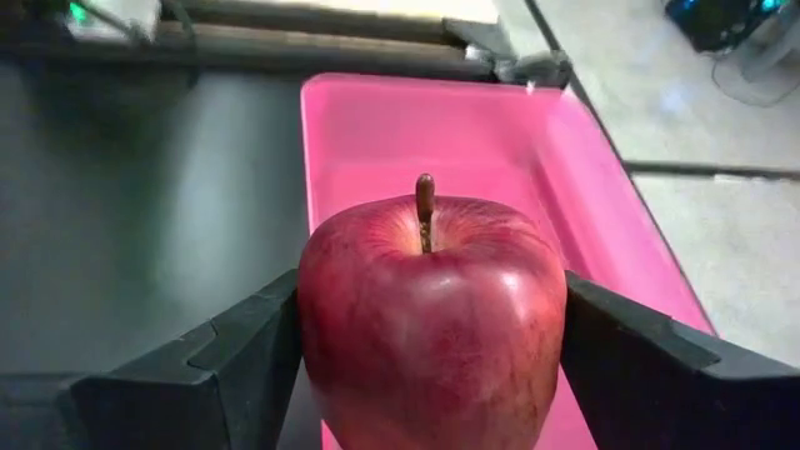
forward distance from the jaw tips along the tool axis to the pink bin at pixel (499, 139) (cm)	20.6
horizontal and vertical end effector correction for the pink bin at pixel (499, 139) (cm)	right 6.3 / up 0.8
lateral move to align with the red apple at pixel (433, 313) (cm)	left 0.4
